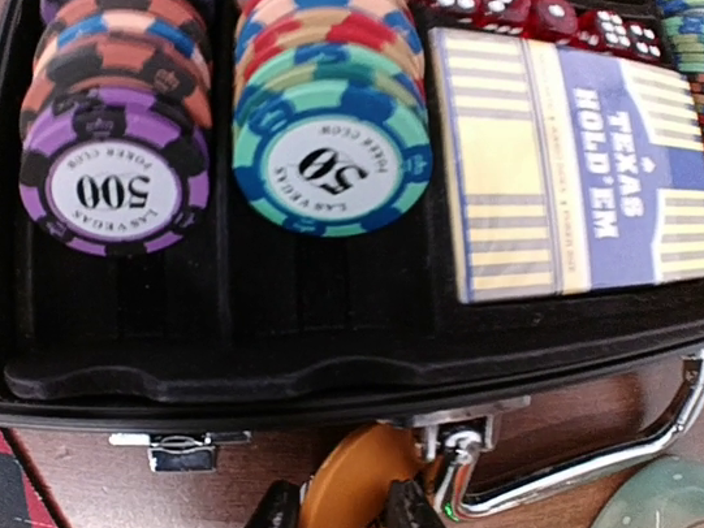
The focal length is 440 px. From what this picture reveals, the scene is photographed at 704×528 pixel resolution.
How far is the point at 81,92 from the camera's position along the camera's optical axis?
6.4 cm

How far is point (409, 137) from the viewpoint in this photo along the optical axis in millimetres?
82

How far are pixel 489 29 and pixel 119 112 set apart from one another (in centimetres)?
9.6

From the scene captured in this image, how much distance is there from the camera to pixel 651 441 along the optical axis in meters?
0.115

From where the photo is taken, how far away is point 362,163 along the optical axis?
0.281 feet

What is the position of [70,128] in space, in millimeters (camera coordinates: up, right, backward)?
(24, -49, -64)

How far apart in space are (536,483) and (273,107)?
11.6 cm

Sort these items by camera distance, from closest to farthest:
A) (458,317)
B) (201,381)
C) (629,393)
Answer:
(201,381)
(458,317)
(629,393)

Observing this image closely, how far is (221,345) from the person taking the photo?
0.083 m

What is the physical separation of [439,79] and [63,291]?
0.096 meters

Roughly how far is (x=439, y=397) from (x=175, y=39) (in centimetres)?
8.4

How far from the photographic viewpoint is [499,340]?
85 mm

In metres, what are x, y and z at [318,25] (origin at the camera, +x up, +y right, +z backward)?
(0.044, -0.006, -0.074)

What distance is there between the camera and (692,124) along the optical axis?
105mm

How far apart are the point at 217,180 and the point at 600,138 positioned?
0.093 m

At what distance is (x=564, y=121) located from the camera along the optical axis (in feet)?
0.319

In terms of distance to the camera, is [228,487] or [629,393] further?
[629,393]

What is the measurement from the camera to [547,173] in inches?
3.76

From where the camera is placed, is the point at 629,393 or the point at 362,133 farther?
the point at 629,393

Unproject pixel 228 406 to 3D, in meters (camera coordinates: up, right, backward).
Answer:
(-0.025, -0.021, -0.071)

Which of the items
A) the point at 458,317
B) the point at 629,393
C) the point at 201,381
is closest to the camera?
the point at 201,381

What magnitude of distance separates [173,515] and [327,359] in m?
0.070
